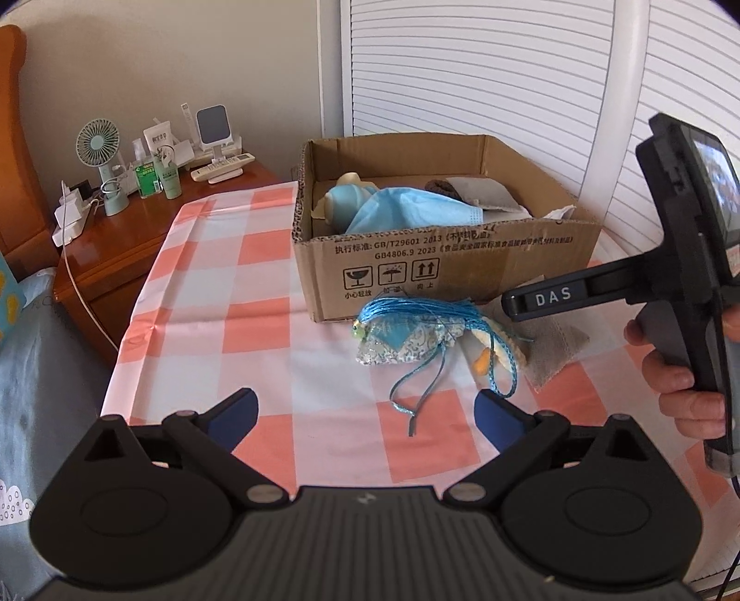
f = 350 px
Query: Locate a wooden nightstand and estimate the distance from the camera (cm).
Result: x=134, y=231, 49.8 cm
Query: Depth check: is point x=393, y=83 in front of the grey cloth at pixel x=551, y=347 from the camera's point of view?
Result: no
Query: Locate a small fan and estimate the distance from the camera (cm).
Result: x=100, y=153, 48.4 cm
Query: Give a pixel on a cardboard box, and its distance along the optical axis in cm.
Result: x=463, y=264, 24.3 cm
